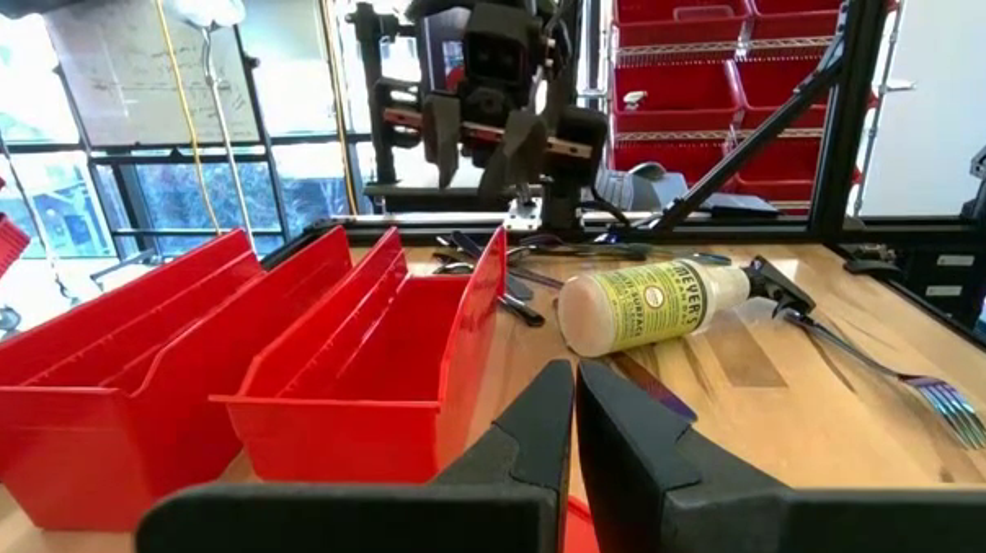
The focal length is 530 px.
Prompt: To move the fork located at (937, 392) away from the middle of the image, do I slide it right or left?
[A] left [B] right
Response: B

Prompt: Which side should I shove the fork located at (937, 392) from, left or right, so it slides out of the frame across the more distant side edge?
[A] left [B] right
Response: B

